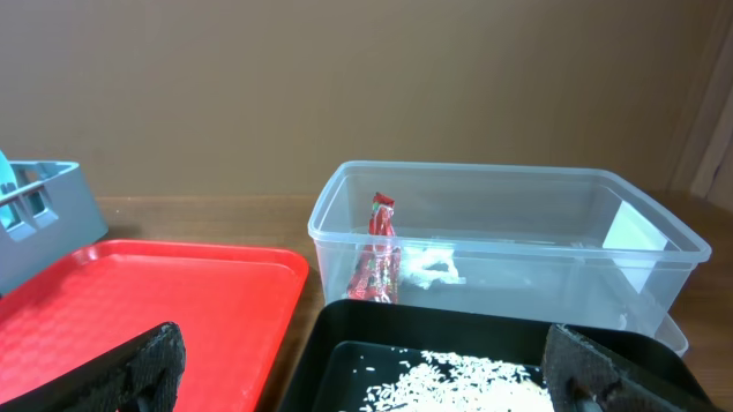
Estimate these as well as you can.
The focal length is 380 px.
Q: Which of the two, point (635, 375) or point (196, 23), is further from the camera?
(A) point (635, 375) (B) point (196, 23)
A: (B) point (196, 23)
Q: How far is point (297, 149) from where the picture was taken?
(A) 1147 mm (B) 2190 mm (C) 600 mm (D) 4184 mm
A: (C) 600 mm
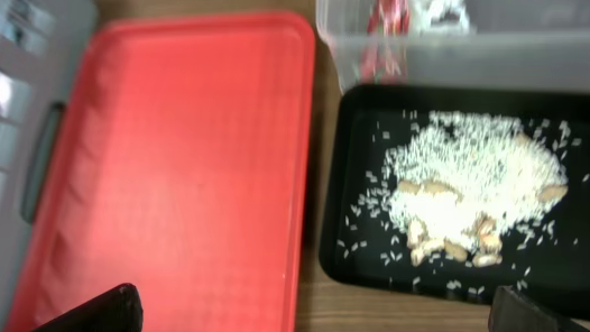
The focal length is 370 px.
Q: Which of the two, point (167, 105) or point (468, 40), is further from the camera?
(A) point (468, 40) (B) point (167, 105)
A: (B) point (167, 105)
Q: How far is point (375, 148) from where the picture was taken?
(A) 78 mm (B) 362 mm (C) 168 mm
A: (B) 362 mm
